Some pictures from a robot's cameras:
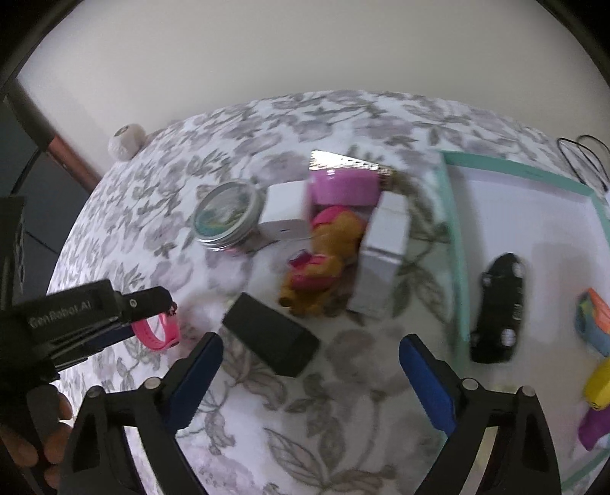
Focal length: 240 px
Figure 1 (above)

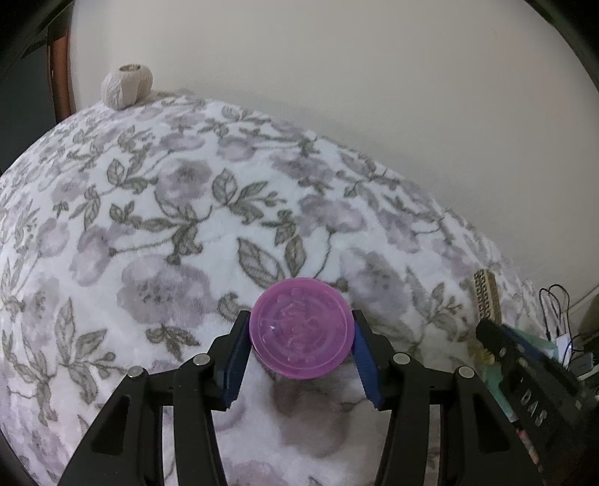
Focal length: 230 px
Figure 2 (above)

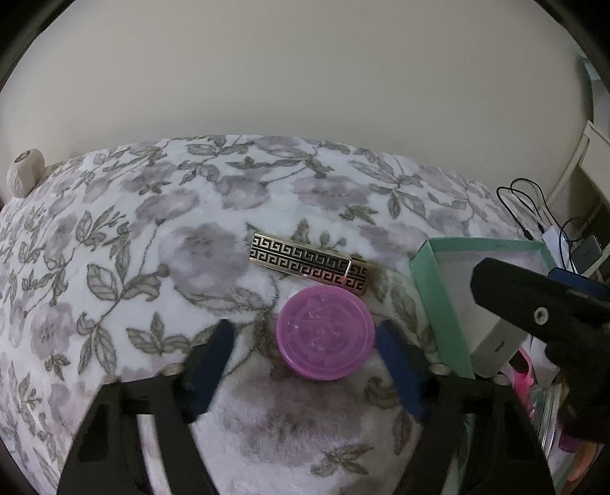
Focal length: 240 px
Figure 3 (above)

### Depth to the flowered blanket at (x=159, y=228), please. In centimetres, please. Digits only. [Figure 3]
17.0

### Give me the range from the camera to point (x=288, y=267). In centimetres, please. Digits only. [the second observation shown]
17.5

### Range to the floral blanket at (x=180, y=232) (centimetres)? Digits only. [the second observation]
17.0

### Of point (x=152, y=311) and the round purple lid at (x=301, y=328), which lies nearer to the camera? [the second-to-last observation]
round purple lid at (x=301, y=328)

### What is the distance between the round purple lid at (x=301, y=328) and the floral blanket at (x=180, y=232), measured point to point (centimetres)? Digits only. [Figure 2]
13.2

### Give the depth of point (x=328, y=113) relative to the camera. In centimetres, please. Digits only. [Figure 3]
28.1

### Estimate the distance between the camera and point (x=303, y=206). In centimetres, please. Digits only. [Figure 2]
21.5

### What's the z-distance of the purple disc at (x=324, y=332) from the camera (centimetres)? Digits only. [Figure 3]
11.1

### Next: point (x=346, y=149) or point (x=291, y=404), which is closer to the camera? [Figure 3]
point (x=291, y=404)

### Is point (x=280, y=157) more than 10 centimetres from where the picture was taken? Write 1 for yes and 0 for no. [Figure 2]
1

